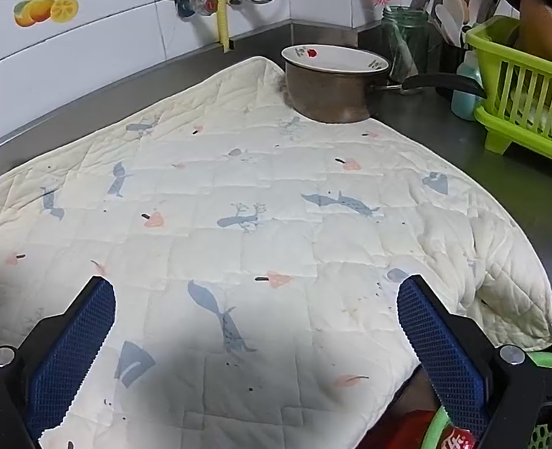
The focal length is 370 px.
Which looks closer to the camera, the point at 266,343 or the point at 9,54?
the point at 266,343

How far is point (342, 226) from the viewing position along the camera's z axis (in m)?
0.41

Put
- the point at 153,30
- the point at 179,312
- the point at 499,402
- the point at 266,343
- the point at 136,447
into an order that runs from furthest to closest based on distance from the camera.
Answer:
the point at 153,30, the point at 179,312, the point at 266,343, the point at 136,447, the point at 499,402

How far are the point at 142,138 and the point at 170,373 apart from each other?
0.40 meters

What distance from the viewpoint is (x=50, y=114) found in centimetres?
45.3

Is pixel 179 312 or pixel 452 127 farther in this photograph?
pixel 452 127

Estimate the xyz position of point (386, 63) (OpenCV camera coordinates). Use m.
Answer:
(0.194, -0.270, 0.568)

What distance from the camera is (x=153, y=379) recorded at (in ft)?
0.95

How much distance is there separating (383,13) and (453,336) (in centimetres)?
69.2

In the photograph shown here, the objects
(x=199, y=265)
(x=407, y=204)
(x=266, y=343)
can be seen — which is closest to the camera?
(x=266, y=343)

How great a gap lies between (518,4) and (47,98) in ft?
2.49

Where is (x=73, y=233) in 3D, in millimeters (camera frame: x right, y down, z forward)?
(-260, 18, 427)

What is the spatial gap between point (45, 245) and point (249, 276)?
275 mm

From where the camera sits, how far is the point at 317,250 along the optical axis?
0.39m

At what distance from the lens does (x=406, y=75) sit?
25.81 inches

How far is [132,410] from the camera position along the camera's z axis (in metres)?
0.27

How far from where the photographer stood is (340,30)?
654 millimetres

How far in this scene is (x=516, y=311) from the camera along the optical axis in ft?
1.19

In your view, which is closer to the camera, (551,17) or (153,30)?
(551,17)

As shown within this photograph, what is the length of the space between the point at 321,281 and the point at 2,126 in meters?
0.48

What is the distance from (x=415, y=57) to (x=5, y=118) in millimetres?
730

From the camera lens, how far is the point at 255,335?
1.056 ft

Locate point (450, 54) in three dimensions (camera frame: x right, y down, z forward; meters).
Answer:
(0.352, -0.321, 0.613)
